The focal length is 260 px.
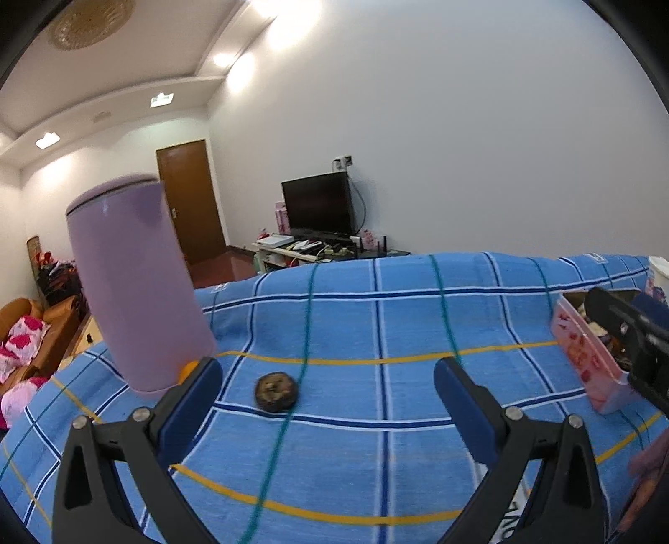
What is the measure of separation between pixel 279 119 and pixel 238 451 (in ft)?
8.339

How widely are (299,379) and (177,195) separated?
430.3cm

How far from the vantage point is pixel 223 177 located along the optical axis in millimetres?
3466

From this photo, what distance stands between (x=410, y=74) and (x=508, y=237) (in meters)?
1.045

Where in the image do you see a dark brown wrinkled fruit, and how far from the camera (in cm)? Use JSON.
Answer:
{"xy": [276, 392], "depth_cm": 19.6}

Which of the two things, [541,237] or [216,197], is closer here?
[541,237]

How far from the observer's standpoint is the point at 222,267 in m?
3.482

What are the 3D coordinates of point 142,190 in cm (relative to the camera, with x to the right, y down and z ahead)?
(-16.8, -8.8, 17.6)

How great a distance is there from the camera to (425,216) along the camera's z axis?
4.503ft

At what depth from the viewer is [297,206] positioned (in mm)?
2031

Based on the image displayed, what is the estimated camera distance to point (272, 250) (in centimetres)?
211.6

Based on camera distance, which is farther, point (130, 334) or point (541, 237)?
point (541, 237)

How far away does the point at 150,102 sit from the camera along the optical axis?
7.724ft

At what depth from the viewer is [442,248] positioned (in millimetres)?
1363

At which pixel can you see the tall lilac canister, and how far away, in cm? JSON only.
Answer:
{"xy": [134, 288], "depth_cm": 18.8}

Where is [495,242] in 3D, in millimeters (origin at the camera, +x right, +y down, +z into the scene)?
(863, -223, 1095)

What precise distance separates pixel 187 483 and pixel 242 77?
3493 mm

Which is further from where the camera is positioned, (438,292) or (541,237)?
(541,237)

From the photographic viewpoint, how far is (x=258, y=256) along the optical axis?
2.520m
